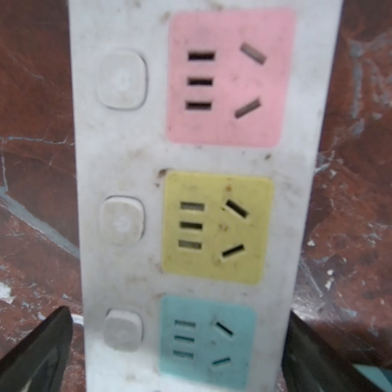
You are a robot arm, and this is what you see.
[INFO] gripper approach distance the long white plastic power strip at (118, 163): 0.008 m
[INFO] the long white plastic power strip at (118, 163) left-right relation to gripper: left
